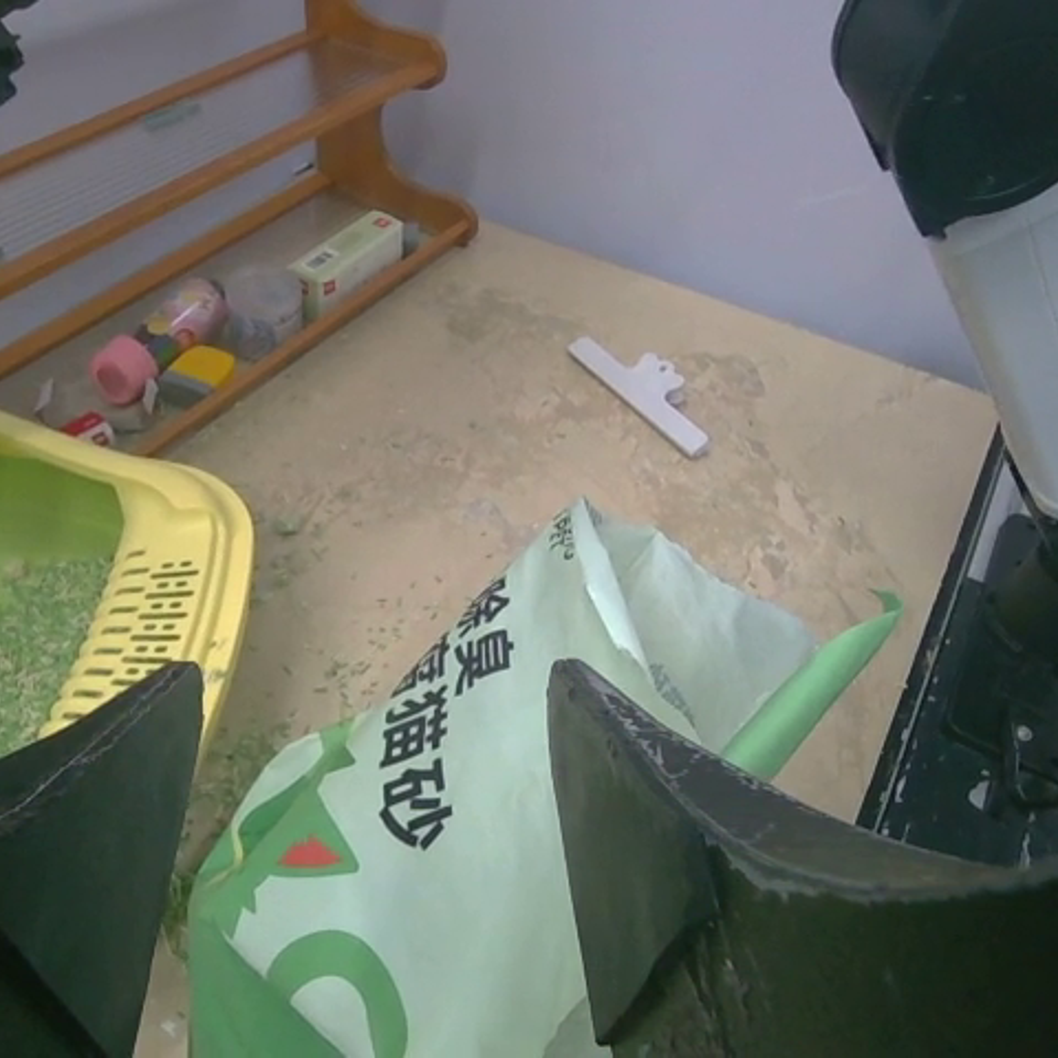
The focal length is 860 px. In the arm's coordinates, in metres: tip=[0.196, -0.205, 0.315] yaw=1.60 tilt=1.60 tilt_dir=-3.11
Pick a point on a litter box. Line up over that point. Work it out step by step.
Litter box: at (25, 494)
Spot straight below the gripper: (392, 959)
Gap right in the image ~ -0.229 m
Gap up in the image ~ 0.294 m
Image right, in the arm's axes = (cos(yaw), sin(yaw)) = (cos(1.60), sin(1.60)) = (-0.029, 1.000)
Image up, in the arm's axes = (-sin(yaw), cos(yaw)) = (-1.000, -0.029)
Move = gap right * image right + gap up * image up = -0.229 * (-0.029, 1.000) + 0.294 * (-1.000, -0.029) = (-0.287, -0.238) m
Target = tip + move = (0.196, -0.205) + (-0.287, -0.238) = (-0.091, -0.443) m
Distance to move = sqrt((-0.287)**2 + (-0.238)**2) = 0.373 m
Lined up before the move (within 0.02 m)? 0.373 >= 0.02, so no
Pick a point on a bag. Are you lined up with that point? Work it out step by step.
Bag: at (382, 902)
Spot straight below the gripper: (392, 959)
Gap right in the image ~ -0.003 m
Gap up in the image ~ 0.017 m
Image right, in the arm's axes = (cos(yaw), sin(yaw)) = (cos(1.60), sin(1.60)) = (-0.029, 1.000)
Image up, in the arm's axes = (-sin(yaw), cos(yaw)) = (-1.000, -0.029)
Move = gap right * image right + gap up * image up = -0.003 * (-0.029, 1.000) + 0.017 * (-1.000, -0.029) = (-0.017, -0.003) m
Target = tip + move = (0.196, -0.205) + (-0.017, -0.003) = (0.179, -0.208) m
Distance to move = sqrt((-0.017)**2 + (-0.003)**2) = 0.017 m
Lined up (within 0.02 m)? 0.017 < 0.02, so yes
